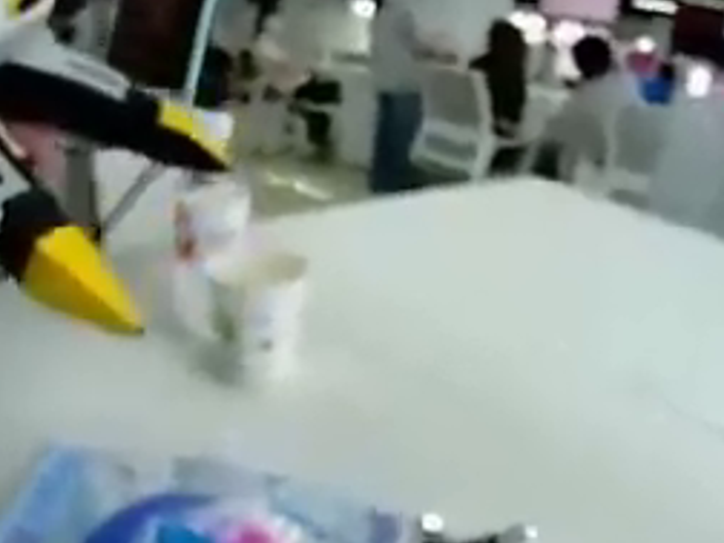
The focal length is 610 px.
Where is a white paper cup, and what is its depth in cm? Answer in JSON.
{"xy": [257, 291], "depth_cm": 39.2}
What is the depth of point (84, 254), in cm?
20.8
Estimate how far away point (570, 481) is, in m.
0.354
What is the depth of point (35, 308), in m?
0.516
